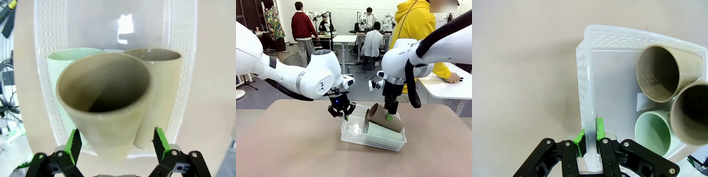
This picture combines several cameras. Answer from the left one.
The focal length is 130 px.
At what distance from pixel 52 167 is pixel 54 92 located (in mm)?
137

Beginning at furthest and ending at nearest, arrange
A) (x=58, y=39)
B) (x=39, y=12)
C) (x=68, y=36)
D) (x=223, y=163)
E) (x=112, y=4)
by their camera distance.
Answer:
(x=223, y=163)
(x=68, y=36)
(x=112, y=4)
(x=58, y=39)
(x=39, y=12)

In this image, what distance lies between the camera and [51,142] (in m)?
0.318

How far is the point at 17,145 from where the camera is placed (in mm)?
424

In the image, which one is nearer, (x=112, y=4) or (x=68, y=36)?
(x=112, y=4)

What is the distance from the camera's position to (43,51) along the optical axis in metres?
0.170

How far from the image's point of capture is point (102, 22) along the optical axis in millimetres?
236

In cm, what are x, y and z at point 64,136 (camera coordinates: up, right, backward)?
(-8.6, -10.7, -24.1)

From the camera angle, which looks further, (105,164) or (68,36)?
(105,164)

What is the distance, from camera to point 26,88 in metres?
0.286

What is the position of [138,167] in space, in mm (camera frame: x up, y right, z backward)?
(-197, 52, -314)

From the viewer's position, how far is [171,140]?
20.5 cm

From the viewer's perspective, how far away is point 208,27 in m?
0.215

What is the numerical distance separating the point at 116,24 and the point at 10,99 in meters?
0.557

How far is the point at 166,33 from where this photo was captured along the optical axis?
0.231 meters

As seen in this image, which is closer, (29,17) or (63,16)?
(63,16)

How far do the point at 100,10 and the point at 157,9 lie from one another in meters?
0.113

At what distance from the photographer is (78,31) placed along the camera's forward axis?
0.244m

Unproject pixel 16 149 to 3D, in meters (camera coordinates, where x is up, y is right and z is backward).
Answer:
(-0.235, -0.427, -0.403)

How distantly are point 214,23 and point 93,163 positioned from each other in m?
0.454

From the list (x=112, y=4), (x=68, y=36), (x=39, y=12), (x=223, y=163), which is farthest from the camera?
(x=223, y=163)

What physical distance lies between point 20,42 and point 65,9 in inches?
5.73

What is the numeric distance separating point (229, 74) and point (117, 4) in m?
0.292
